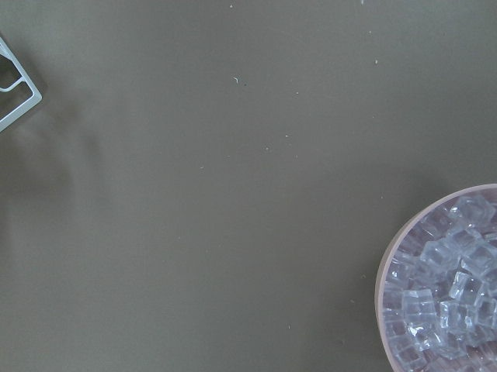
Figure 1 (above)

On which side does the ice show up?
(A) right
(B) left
(A)

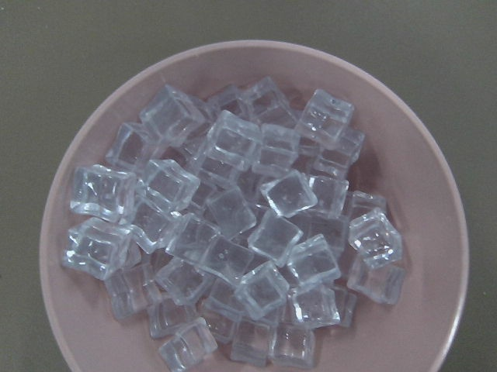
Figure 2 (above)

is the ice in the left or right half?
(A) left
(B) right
(A)

